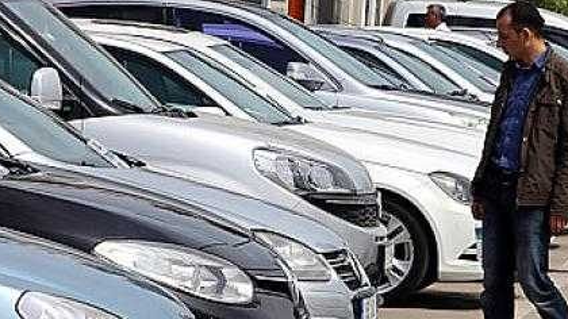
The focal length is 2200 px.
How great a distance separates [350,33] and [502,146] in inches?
435

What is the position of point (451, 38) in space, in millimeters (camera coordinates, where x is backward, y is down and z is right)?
(-26393, -1444, 1992)

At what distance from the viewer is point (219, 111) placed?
13498mm

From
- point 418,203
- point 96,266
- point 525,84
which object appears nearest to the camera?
point 96,266

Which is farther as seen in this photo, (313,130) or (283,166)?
(313,130)

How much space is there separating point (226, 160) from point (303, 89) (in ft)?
14.3

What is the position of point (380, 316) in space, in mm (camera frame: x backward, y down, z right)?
(-13908, 996, 611)

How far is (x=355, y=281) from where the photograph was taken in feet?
32.9

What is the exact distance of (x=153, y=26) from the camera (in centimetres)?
1444

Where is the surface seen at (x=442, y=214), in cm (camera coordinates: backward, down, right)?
(-1405, 35, 101)

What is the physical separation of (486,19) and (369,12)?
1667 centimetres

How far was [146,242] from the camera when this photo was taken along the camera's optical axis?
802 centimetres

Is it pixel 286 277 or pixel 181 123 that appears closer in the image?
pixel 286 277

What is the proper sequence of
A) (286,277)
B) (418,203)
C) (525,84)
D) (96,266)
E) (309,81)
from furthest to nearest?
(309,81)
(418,203)
(525,84)
(286,277)
(96,266)

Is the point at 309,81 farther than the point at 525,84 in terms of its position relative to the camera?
Yes

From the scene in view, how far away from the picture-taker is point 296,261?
958 centimetres

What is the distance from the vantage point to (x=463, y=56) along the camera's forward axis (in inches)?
989

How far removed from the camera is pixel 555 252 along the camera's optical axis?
19.2 metres

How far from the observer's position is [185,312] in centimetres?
723

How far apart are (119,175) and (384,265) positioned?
2857 mm

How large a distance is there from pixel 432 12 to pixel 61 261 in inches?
873

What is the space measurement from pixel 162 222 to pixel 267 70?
7.15 metres

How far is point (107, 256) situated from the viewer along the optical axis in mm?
7877
